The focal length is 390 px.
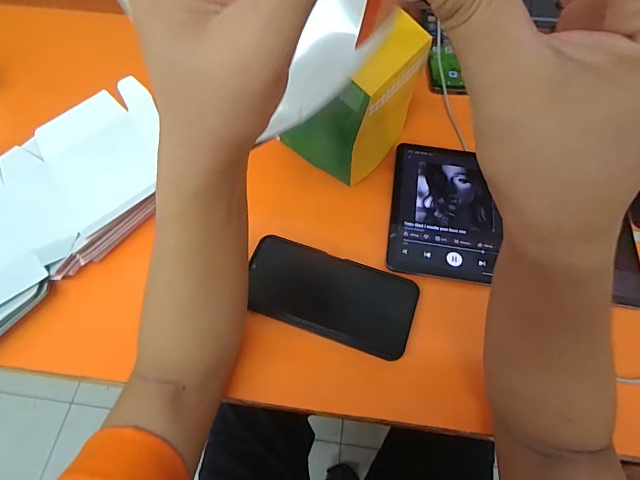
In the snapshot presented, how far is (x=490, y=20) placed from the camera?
10.8 cm

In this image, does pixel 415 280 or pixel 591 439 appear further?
pixel 415 280

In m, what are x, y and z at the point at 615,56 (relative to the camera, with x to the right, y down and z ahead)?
(0.077, -0.047, 0.100)

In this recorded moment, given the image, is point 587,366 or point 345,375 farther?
point 345,375

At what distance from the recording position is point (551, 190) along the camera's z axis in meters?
0.12

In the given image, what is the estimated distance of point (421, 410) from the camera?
1.146 ft

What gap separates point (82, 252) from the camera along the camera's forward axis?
37.8 cm

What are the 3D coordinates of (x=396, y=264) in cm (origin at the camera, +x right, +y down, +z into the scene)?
(7.6, 2.5, 38.5)

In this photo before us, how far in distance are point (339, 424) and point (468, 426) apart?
0.82m

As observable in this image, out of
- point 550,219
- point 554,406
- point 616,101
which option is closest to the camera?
point 616,101

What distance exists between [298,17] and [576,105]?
0.09m

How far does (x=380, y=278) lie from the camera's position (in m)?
0.38

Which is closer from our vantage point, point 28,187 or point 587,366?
point 587,366

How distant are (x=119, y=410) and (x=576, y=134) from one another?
30.8 centimetres

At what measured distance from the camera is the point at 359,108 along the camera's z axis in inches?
13.11

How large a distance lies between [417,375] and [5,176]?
18.99 inches

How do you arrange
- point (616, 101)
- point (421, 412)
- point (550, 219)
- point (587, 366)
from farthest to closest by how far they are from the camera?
1. point (421, 412)
2. point (587, 366)
3. point (550, 219)
4. point (616, 101)

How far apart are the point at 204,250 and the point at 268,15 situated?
127 millimetres

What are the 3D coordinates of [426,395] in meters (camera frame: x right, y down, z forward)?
(0.097, 0.142, 0.351)

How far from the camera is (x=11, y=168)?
1.399 feet

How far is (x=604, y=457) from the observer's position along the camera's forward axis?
248 millimetres

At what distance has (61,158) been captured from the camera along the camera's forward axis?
442mm

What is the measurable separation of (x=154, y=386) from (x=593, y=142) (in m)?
0.29
